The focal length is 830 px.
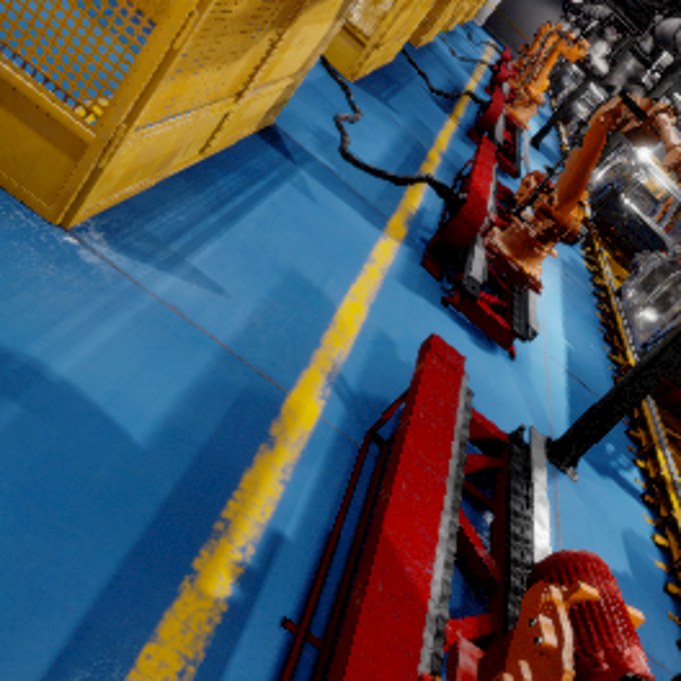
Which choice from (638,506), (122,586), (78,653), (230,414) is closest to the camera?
(78,653)

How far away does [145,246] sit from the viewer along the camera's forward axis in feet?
16.5

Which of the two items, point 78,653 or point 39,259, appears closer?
point 78,653

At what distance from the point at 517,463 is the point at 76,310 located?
2.75 m

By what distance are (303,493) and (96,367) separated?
1079mm

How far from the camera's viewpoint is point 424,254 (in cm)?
833

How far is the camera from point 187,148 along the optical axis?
5936 mm

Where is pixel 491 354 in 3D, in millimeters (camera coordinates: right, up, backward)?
(1399, -145, -7396)

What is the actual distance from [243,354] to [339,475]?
882mm

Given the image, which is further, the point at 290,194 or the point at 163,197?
the point at 290,194

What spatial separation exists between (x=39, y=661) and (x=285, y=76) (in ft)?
18.4

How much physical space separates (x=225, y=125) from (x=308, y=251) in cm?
102

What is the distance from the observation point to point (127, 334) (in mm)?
4277

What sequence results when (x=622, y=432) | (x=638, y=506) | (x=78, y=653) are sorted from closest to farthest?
(x=78, y=653) → (x=638, y=506) → (x=622, y=432)

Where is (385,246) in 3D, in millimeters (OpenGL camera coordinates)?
(473, 823, -7732)

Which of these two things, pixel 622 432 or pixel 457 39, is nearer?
pixel 622 432

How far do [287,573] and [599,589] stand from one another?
1.56 m

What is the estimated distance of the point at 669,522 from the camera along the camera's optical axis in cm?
672

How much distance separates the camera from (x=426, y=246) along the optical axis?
858cm

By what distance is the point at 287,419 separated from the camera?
455 centimetres

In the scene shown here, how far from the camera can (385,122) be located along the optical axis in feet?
37.9

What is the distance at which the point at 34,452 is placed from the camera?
334 cm

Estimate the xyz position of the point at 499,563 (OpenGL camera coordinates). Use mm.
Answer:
(886, -1243, -4393)
